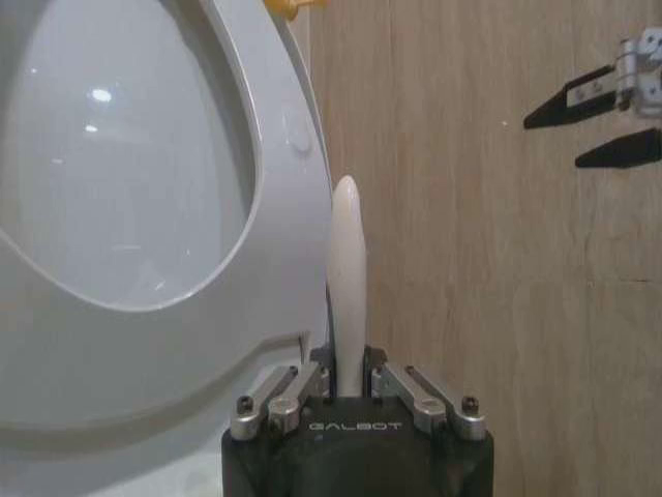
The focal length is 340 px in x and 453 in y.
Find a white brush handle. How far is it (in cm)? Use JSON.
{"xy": [344, 286], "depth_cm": 16.7}
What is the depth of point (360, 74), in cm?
76.3
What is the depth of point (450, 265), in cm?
58.8
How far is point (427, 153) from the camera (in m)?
0.63
